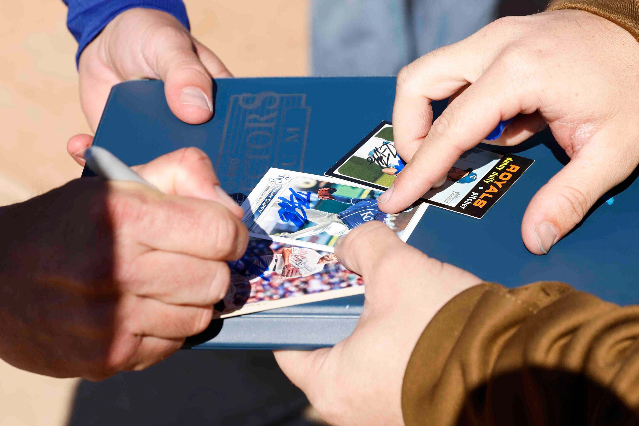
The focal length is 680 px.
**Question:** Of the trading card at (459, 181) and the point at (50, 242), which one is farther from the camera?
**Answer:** The trading card at (459, 181)

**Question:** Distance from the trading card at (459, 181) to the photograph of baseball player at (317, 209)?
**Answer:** 0.072 metres

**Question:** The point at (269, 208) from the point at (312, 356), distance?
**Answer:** 0.075 metres

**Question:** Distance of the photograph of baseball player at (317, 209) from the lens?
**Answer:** 0.327 metres

